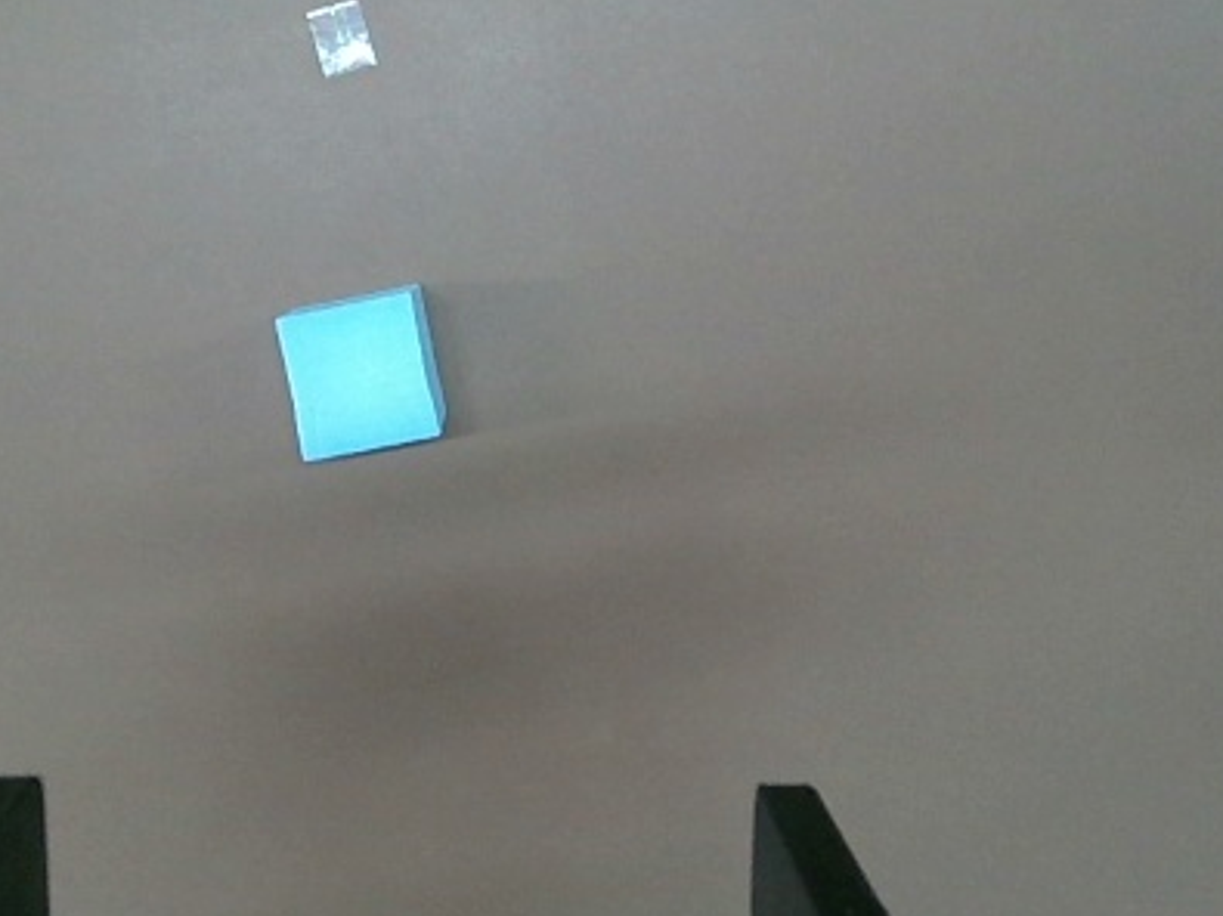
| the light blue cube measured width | 6.1 cm |
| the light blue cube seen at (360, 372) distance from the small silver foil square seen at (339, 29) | 15.5 cm |
